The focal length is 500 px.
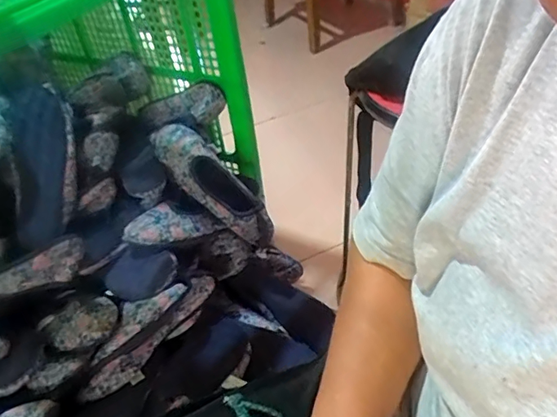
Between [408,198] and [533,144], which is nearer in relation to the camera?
[533,144]

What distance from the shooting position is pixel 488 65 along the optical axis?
27.5cm

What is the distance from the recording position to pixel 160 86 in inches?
38.53

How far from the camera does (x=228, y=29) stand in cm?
81.1

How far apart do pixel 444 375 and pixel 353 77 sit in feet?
1.58

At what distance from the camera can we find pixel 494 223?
0.28m

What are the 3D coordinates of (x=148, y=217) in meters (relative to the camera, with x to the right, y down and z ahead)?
(-0.209, 0.015, 0.809)

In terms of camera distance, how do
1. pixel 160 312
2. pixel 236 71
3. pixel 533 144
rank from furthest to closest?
pixel 236 71 → pixel 160 312 → pixel 533 144

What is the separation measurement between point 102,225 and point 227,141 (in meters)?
0.28

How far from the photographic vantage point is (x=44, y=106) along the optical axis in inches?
31.95

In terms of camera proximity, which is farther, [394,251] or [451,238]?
[394,251]

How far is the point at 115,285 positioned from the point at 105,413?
0.19 meters

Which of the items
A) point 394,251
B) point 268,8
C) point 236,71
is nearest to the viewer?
point 394,251

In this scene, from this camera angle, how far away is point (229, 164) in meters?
1.02

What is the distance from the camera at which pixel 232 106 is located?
90.9 cm

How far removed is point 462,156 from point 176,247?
0.60 metres

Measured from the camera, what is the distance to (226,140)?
97.5 cm

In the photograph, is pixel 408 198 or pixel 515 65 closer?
pixel 515 65

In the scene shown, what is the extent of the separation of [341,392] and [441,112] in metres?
0.21

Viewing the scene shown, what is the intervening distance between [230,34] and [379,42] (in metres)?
1.77

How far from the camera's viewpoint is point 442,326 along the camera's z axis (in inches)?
12.89

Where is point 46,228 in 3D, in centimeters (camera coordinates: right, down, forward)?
(-39.0, 3.4, 84.7)

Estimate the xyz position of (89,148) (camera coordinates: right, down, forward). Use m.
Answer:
(-0.320, -0.101, 0.849)
